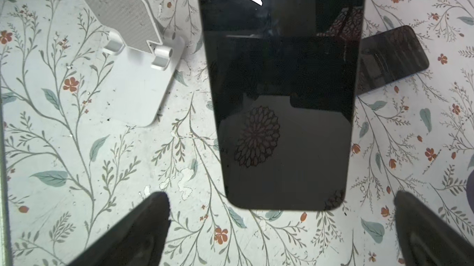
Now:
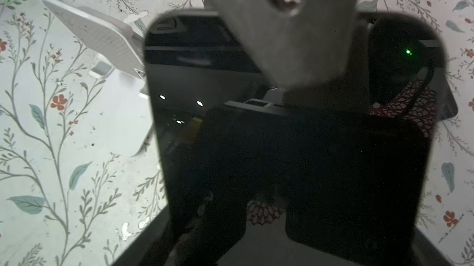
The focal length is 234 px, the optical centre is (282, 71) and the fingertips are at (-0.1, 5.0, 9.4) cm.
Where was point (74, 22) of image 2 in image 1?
out of view
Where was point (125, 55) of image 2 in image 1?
[141, 24]
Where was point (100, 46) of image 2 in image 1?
[117, 19]
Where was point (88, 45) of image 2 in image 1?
[103, 21]
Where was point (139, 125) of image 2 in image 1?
[151, 98]
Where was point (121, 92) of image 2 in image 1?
[131, 68]
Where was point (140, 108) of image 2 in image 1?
[150, 81]
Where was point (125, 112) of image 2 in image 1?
[136, 87]
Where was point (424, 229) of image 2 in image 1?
[410, 165]
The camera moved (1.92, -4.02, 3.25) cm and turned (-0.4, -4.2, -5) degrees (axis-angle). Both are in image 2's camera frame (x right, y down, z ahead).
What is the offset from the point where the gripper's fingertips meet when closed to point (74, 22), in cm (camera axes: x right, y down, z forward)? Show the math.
In image 1: out of view, so can't triangulate
Depth ≈ 17.3 cm
Right of the camera = (x - centre x) × depth / focal length = (74 - 282) × 17.3 / 234 = -15.4 cm
Down from the camera = (y - centre y) × depth / focal length = (22 - 71) × 17.3 / 234 = -3.6 cm
From the fingertips = (right, down, depth) - fingertips = (-15.4, -3.6, 17.3) - (-0.1, 5.0, 9.4) = (-15.3, -8.6, 7.9) cm
Would closing now pinch that exact spot? no
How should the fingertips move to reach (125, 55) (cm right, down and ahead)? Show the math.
In image 1: (141, 24)
Lens distortion: small
With the camera's turn undone = (141, 24) rotated by (0.4, 4.2, 5) degrees = (168, 13)
Shift in x = 168 - 125 = 43 px
Pixels from centre = 168 - 282 = -114 px
Depth = (focal length × move right - pixels from centre × move ahead) / shift = (234 × 1.92 - (-114) × 3.25) / 43 = (449.28 - (-370.5)) / 43 = 819.78 / 43 = 19.1 cm
Right of the camera = (x - centre x) × depth / focal length = (125 - 282) × 19.1 / 234 = -12.8 cm
Down from the camera = (y - centre y) × depth / focal length = (55 - 71) × 19.1 / 234 = -1.3 cm
From the fingertips = (right, down, depth) - fingertips = (-12.8, -1.3, 19.1) - (-0.1, 5.0, 9.4) = (-12.7, -6.3, 9.7) cm
Would closing now pinch that exact spot? no
